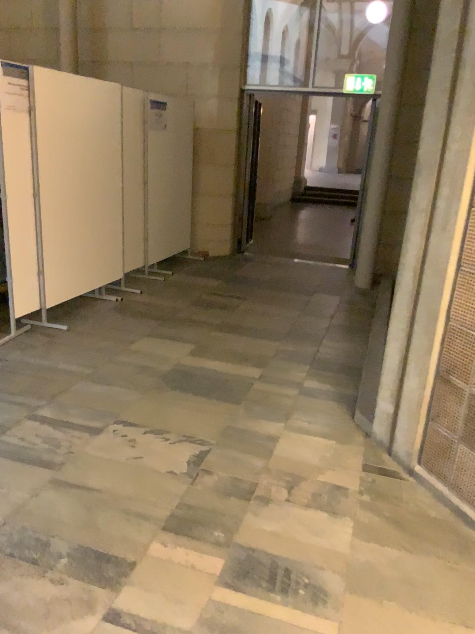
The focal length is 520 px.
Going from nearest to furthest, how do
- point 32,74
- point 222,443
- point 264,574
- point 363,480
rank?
point 264,574 < point 363,480 < point 222,443 < point 32,74

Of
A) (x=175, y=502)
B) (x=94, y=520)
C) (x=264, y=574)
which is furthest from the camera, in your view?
(x=175, y=502)

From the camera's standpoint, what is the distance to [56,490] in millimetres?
2307

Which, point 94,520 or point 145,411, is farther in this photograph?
point 145,411

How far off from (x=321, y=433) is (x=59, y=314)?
8.68 ft

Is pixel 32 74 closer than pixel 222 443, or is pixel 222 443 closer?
pixel 222 443

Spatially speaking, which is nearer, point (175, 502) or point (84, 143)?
point (175, 502)

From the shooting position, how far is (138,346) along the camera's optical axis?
3.95 metres

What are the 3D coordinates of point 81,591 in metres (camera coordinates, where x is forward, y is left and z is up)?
(1.81, 0.54, -0.98)

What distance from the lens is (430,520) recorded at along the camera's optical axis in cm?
228

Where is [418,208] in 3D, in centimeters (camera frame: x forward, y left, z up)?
(239, -83, 47)

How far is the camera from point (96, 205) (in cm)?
472

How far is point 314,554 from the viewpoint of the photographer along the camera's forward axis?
205 cm

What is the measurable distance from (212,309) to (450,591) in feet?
10.8

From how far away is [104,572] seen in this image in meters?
1.90

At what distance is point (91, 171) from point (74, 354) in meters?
1.72

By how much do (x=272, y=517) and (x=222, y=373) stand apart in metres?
1.43

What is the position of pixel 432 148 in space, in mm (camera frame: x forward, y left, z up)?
(2312, -873, 717)

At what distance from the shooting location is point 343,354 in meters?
4.06

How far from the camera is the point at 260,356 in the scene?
3.92 metres

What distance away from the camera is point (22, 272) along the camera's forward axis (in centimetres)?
393

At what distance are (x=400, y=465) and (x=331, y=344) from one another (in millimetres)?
1683

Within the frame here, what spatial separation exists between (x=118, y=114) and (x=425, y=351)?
12.1 ft
